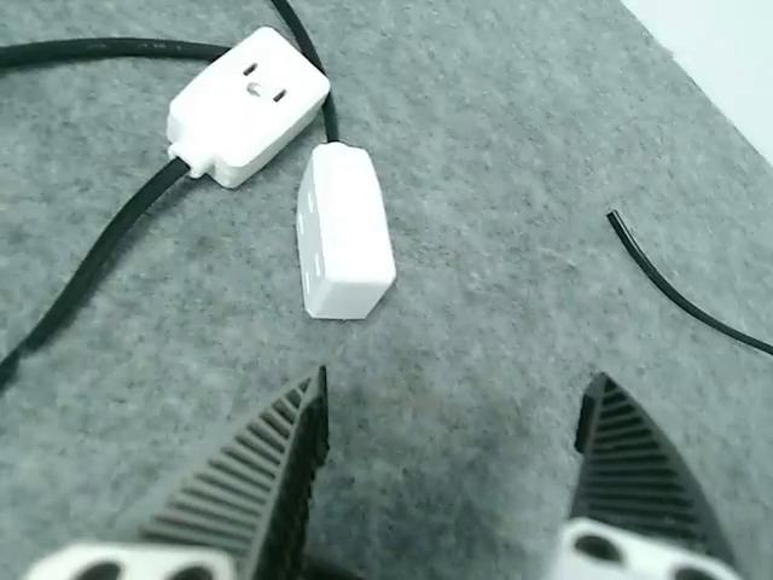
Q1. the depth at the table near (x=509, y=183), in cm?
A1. 24.5

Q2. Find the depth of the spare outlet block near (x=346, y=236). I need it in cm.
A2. 15.6

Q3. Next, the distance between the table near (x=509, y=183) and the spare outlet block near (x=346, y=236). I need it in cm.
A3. 11.6

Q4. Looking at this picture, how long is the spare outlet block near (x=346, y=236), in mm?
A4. 56

